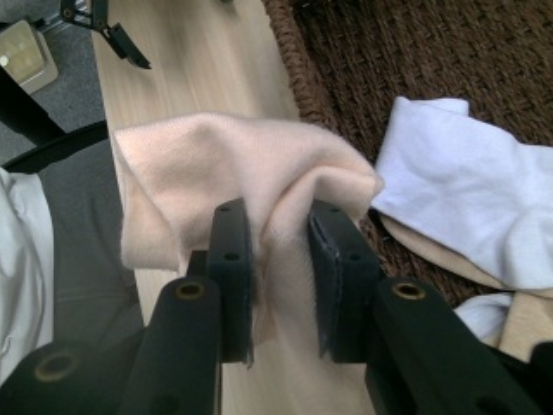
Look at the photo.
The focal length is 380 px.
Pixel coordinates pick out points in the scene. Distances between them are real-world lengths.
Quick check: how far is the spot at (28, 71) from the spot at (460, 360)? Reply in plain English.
I'd say 148.1 cm.
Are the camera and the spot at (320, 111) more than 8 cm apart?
Yes.
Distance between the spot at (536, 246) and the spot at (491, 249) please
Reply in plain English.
2.1 cm or so.
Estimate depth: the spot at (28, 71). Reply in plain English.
That's 117.2 cm.
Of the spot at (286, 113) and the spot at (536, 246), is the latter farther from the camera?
No.
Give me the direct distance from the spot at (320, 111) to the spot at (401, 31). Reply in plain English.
It's about 16.3 cm.
